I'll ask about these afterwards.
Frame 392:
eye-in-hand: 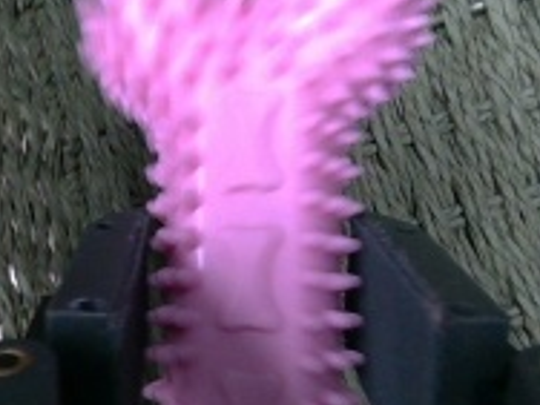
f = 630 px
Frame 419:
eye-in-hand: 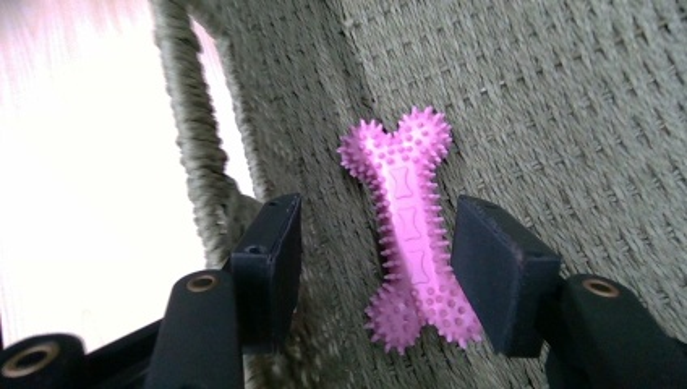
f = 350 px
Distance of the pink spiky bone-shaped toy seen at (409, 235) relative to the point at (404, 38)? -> 0.125 m.
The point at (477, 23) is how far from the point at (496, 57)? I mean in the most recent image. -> 0.025 m.
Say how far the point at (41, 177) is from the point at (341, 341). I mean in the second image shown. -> 0.254 m.
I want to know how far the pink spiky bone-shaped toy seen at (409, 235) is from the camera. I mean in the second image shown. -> 0.166 m.
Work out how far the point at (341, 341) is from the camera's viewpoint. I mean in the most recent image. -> 0.182 m.
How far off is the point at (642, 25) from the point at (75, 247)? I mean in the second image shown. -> 0.376 m.
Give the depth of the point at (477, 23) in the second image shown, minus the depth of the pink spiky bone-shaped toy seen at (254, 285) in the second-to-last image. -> 0.131 m.
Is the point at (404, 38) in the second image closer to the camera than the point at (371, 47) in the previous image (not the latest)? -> No.
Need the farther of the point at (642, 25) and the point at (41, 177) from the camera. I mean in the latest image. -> The point at (41, 177).
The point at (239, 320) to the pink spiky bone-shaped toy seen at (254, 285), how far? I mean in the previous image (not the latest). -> 0.005 m.
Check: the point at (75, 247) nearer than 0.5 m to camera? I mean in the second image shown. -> Yes.
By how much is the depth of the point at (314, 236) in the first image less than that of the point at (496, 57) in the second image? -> 0.122 m.
